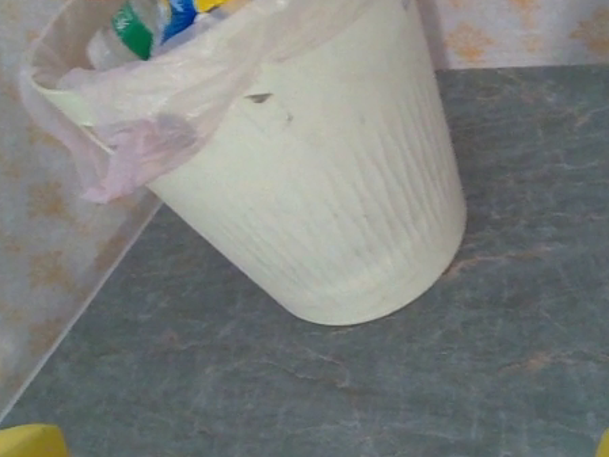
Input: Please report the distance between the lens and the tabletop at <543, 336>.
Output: Roughly 39.4 centimetres.
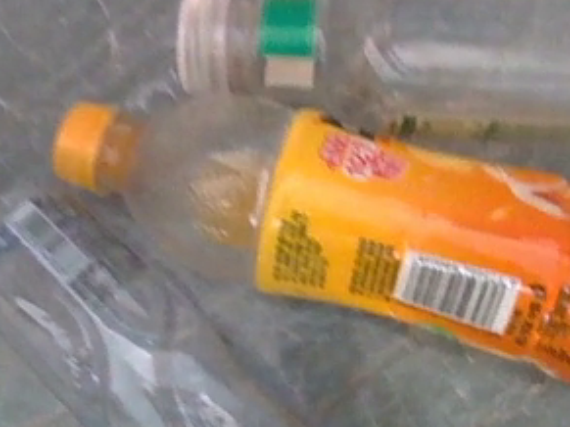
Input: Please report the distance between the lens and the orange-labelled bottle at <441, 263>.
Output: Roughly 23.3 centimetres.
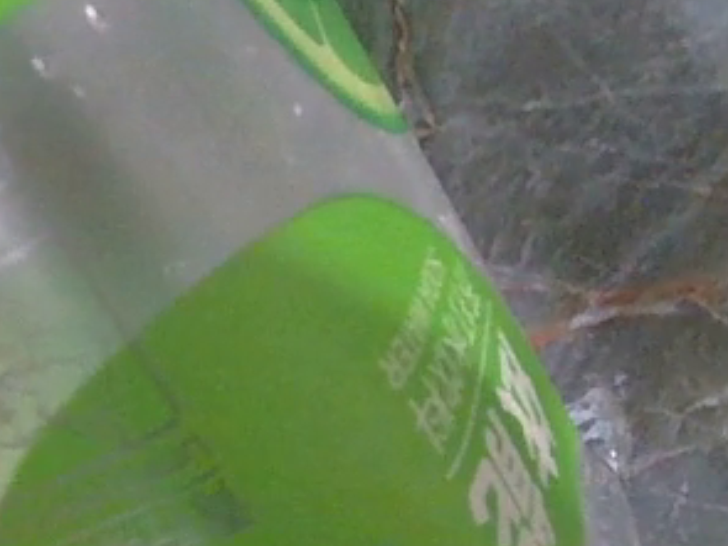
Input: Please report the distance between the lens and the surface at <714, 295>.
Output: Roughly 10.7 centimetres.
